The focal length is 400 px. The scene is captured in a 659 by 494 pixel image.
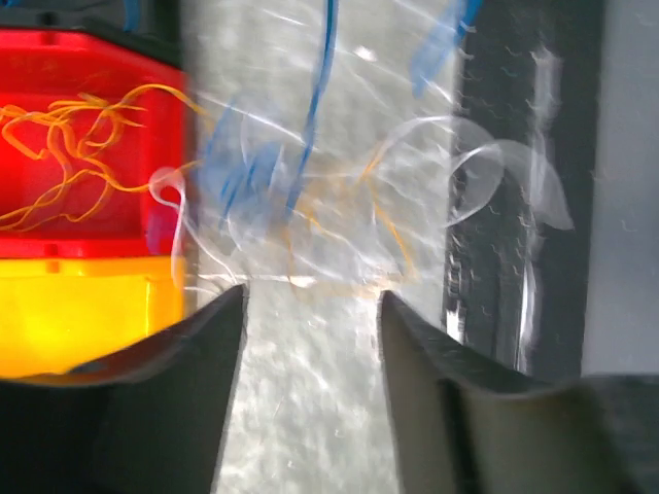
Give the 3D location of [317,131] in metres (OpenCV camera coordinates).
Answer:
(-0.008, -0.089, 0.303)

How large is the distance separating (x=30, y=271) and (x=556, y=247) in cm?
36.2

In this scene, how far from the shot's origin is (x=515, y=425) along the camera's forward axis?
48 millimetres

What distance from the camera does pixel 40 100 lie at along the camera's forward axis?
0.914 feet

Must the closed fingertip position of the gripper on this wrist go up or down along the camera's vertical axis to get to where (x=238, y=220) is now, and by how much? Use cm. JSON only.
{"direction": "up", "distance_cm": 3.9}

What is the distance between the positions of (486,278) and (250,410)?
21.3 cm

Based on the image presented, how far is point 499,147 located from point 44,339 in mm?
375

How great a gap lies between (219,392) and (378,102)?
254mm

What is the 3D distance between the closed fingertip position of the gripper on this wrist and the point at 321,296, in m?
0.164

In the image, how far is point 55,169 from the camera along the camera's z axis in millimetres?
283

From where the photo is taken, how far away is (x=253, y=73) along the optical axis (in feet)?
0.972

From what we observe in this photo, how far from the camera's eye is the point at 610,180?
1.058ft

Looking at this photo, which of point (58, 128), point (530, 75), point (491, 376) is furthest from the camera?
point (530, 75)

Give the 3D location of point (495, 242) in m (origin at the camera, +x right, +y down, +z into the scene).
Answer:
(0.133, -0.006, 0.320)

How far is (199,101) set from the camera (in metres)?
0.294

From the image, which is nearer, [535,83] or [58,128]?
[58,128]

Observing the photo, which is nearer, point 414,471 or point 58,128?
point 414,471

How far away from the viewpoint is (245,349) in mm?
310

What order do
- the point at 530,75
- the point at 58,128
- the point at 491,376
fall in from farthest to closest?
1. the point at 530,75
2. the point at 58,128
3. the point at 491,376

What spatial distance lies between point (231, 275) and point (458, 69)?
23.5 cm

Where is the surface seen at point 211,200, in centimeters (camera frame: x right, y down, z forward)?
(-8.7, -3.7, 30.0)

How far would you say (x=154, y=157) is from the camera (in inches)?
9.95

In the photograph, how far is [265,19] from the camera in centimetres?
29.4

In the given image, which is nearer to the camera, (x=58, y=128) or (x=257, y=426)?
(x=58, y=128)

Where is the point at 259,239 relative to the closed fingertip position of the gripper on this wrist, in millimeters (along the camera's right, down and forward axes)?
(-46, -25, 156)

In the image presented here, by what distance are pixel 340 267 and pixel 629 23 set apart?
0.299 meters

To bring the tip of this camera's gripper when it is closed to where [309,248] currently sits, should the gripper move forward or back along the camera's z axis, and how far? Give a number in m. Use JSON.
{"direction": "forward", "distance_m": 0.160}
